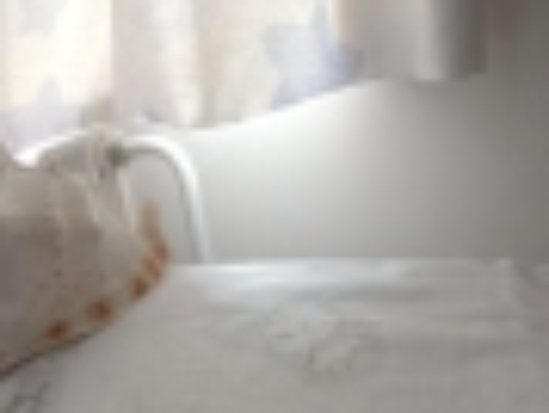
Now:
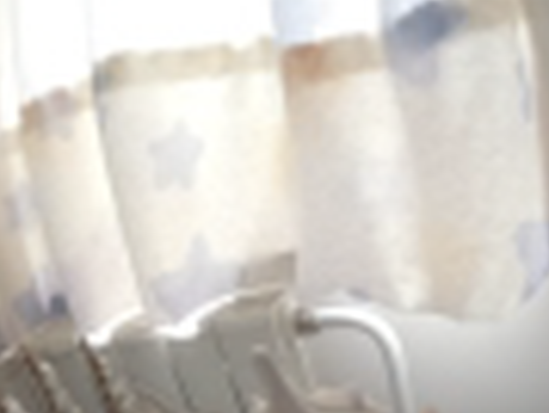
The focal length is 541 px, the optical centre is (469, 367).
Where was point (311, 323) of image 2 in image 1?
[124, 153]
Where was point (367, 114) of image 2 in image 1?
out of view
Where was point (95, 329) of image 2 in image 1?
out of view
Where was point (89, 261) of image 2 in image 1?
out of view
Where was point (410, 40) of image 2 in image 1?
out of view
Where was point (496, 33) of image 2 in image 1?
out of view
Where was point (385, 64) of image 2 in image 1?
out of view
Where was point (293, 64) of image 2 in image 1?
out of view
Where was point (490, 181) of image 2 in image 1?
out of view
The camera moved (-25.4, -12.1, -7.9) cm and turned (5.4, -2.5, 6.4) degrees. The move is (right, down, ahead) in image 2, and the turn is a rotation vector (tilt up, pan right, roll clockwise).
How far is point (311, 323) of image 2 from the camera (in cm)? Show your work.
Match in image 1: (124, 153)
Lens distortion: too large to triangulate
Estimated depth ≈ 67.7 cm
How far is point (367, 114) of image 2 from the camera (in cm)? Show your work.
Match in image 1: out of view, so can't triangulate
Estimated depth ≈ 50.1 cm
